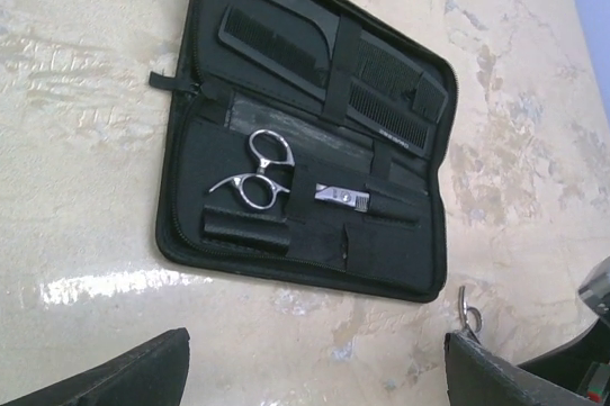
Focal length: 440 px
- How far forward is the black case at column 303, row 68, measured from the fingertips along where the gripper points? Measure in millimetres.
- 223 millimetres ahead.
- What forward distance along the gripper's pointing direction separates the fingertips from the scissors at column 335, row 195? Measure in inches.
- 6.2 inches forward.
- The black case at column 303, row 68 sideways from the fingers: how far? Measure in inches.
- My estimate is 0.6 inches to the left.
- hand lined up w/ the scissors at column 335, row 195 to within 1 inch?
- no
